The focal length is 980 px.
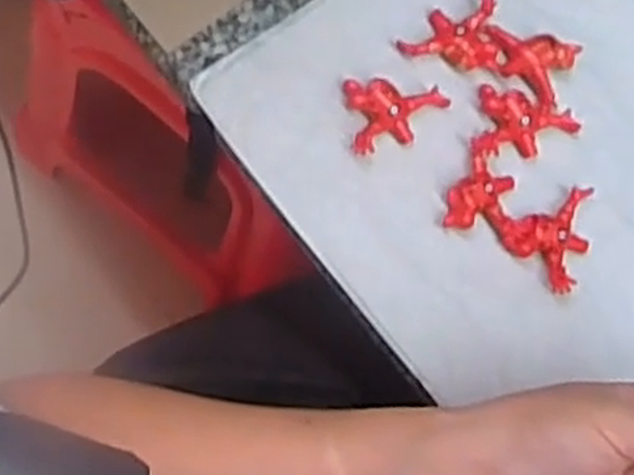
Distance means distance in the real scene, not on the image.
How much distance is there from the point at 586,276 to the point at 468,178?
2.75 inches

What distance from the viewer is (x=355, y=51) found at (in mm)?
445

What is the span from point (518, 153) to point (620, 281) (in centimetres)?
7.3

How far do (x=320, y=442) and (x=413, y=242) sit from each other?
109mm

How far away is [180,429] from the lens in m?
0.386

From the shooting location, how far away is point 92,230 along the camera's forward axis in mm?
1065

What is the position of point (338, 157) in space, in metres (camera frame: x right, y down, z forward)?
(0.010, -0.036, 0.435)

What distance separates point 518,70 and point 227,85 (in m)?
0.134

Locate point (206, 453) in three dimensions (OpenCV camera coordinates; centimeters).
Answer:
(-4.3, 8.4, 37.8)

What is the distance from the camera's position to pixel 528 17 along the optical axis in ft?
1.510

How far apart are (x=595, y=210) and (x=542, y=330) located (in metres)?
0.061

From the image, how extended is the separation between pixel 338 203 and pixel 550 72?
0.117m

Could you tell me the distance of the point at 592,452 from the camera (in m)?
0.342

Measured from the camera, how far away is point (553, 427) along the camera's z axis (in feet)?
1.134

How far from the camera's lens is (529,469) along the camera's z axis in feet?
1.129

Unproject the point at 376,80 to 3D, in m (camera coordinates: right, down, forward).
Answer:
(0.026, -0.070, 0.437)

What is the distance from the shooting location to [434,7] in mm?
454

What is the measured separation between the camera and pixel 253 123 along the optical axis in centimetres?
42.8
